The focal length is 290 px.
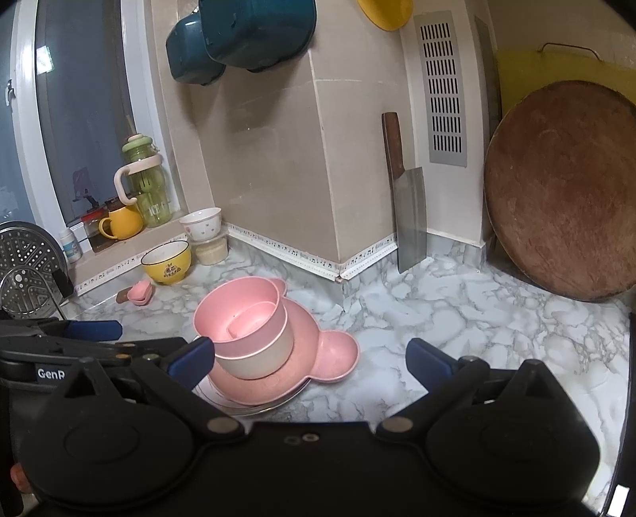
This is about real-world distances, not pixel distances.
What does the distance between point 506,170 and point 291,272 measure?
1.462 ft

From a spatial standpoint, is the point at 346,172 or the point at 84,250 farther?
the point at 84,250

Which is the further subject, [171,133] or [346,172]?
[171,133]

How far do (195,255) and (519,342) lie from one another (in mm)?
791

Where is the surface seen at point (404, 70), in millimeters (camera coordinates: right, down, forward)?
(177, -382, 451)

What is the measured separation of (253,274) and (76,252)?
516 mm

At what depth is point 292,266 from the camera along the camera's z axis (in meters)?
0.57

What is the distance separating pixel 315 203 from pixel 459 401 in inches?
16.50

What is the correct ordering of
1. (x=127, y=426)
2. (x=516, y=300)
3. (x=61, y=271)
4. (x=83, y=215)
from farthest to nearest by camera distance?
(x=83, y=215)
(x=61, y=271)
(x=516, y=300)
(x=127, y=426)

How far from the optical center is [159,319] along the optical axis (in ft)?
1.81

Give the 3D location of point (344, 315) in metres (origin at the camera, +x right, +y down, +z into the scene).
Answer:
(0.054, 0.075, 0.483)

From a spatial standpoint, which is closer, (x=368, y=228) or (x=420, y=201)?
(x=368, y=228)

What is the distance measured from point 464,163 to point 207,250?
619 mm

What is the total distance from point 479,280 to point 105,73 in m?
1.06

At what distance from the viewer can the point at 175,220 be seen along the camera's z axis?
2.454 ft

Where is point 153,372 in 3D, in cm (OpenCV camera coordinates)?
(-4.8, 3.1, 7.6)

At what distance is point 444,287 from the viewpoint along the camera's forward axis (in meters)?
0.51

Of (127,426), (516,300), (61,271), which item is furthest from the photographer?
(61,271)

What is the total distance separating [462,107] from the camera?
417 millimetres

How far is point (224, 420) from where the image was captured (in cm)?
5.7

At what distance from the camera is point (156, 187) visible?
2.304 ft

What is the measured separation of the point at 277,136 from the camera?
0.46 m

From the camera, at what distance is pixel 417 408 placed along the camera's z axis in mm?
64
